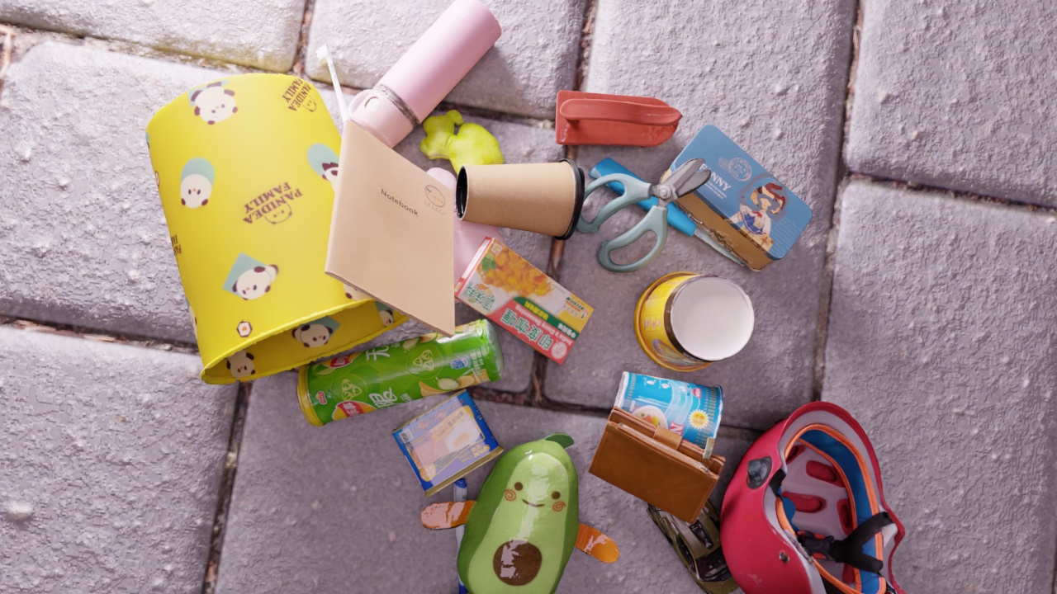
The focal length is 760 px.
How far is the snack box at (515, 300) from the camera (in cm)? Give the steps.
Edge pixels: (468, 264), (578, 335)
Actual size across the view ≈ 14.8 cm
Size in pixels = √((578 - 468)² + (335 - 264)²) = 131 px
Depth = focal length × actual size / size in pixels = 760 × 14.8 / 131 = 85.9 cm
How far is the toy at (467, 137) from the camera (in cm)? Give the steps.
Edge pixels: (428, 117), (502, 163)
Actual size across the view ≈ 10.2 cm
Size in pixels = √((502 - 428)² + (163 - 117)²) = 87 px
Depth = focal length × actual size / size in pixels = 760 × 10.2 / 87 = 89.1 cm
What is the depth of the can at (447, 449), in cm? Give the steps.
Edge pixels: (409, 464), (484, 419)
Actual size across the view ≈ 9.9 cm
Size in pixels = √((484 - 409)² + (464 - 419)²) = 87 px
Depth = focal length × actual size / size in pixels = 760 × 9.9 / 87 = 86.5 cm
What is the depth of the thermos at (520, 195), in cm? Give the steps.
Edge pixels: (457, 178), (583, 201)
Actual size across the view ≈ 14.4 cm
Size in pixels = √((583 - 457)² + (201 - 178)²) = 128 px
Depth = focal length × actual size / size in pixels = 760 × 14.4 / 128 = 85.5 cm
